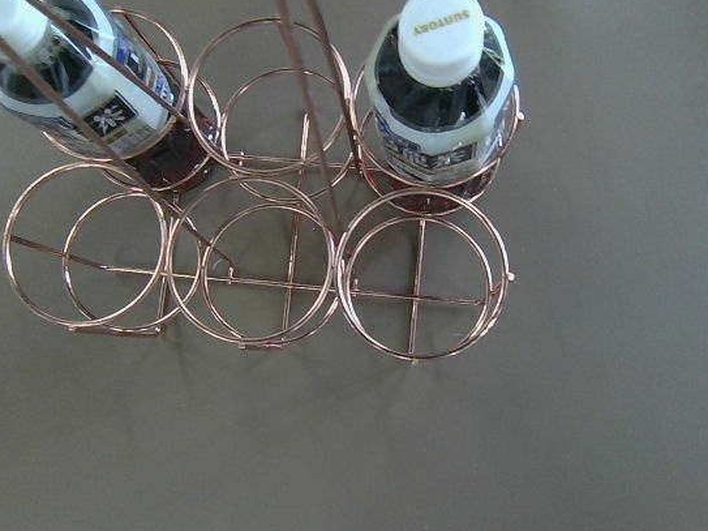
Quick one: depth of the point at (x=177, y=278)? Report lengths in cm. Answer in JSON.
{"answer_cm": 44.7}
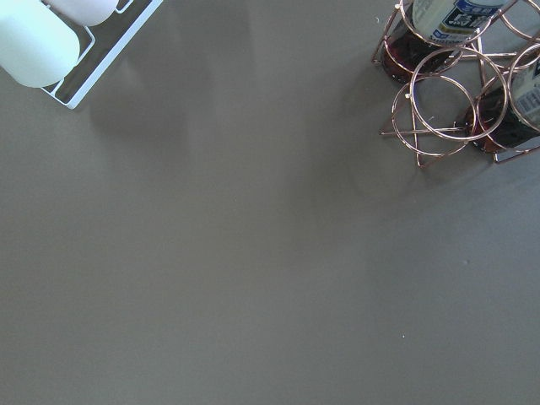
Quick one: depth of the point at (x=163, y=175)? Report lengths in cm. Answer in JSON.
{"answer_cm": 47.5}
